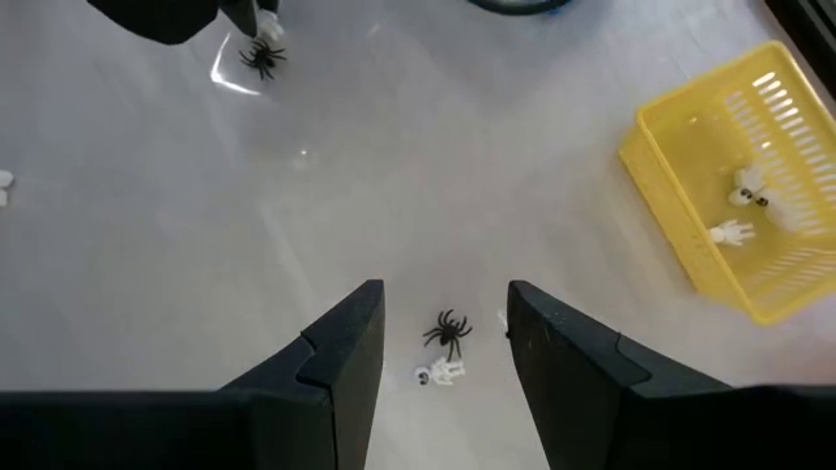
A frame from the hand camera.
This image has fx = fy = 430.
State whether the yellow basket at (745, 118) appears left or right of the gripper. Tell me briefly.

I'd say right.

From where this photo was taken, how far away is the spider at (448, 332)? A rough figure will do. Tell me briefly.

Maybe 297mm.

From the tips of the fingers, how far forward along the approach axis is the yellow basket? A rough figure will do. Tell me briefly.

221mm forward.

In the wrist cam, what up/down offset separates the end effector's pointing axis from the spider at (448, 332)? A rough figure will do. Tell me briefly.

That's 114mm down, gripper frame.

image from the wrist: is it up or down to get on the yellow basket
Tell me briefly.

Should be up.

